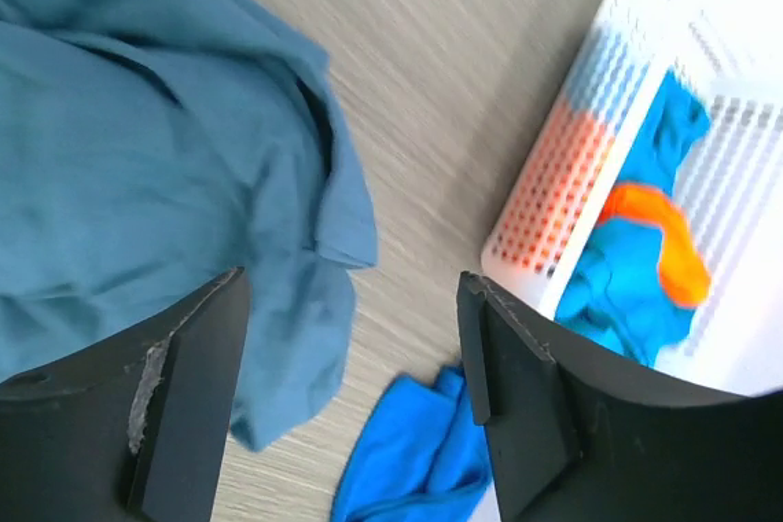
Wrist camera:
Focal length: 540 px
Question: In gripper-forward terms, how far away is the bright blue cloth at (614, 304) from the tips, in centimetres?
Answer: 11.7 centimetres

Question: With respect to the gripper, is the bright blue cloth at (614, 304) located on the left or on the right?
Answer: Right

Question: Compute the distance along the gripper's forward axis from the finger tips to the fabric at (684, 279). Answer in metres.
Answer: 0.139 metres

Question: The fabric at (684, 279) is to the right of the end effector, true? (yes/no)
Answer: Yes

